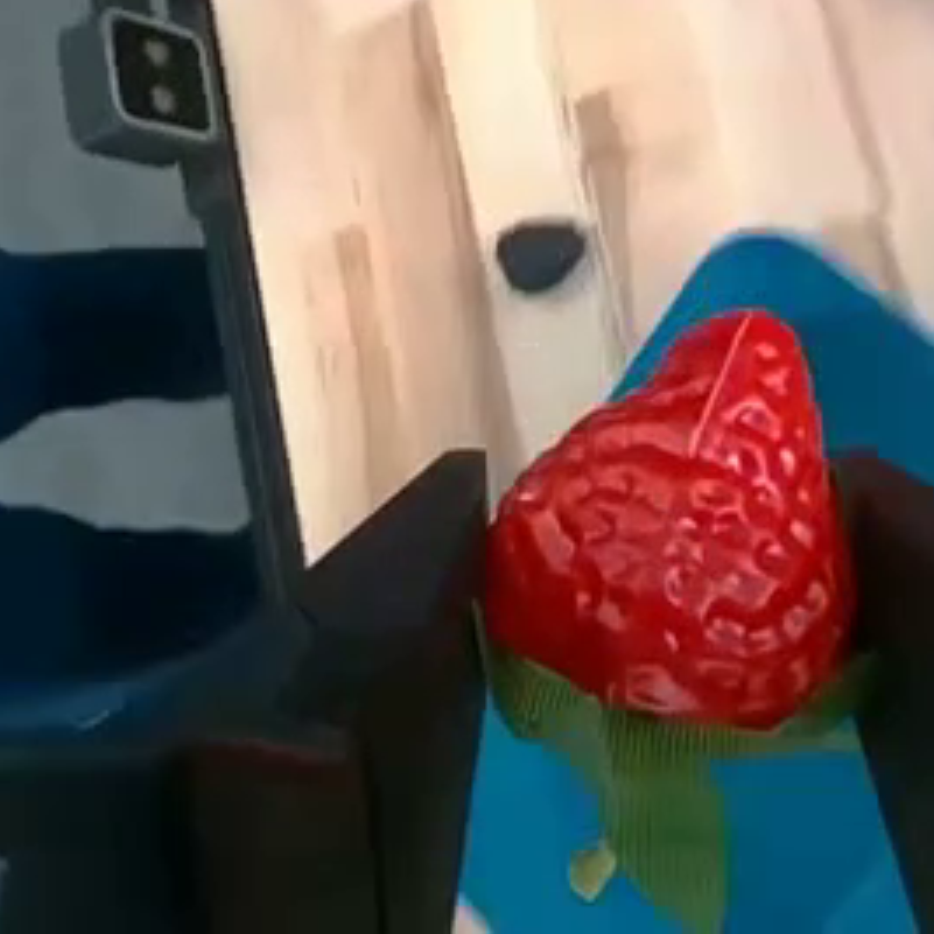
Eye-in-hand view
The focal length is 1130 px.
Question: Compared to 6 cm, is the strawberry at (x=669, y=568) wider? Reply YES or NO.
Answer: NO.

